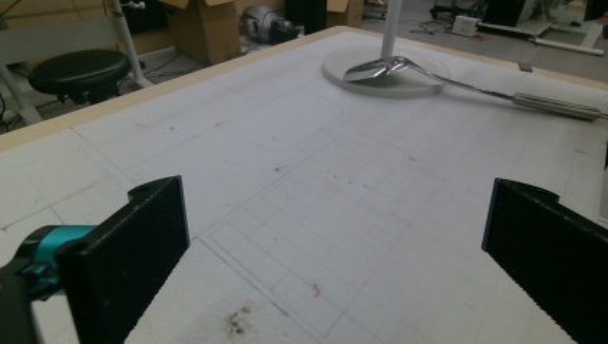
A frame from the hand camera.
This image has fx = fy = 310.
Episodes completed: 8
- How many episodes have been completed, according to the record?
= 8 episodes
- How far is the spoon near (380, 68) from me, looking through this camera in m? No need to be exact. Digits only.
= 0.47
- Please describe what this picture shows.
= Two black gripper jaws are positioned over a white work surface marked with faint pencil lines, with a metal utensil resting on a round white base and a stool and cardboard boxes in the background.
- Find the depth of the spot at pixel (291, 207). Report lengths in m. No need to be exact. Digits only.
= 0.28
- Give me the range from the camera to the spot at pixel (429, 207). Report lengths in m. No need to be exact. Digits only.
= 0.28
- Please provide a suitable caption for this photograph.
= A gripper faces a metal utensil across a marked white table in a cluttered workspace.
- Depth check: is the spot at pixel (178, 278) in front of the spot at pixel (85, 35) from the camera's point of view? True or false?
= true
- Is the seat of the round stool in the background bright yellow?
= No, the seat of the round stool is black.
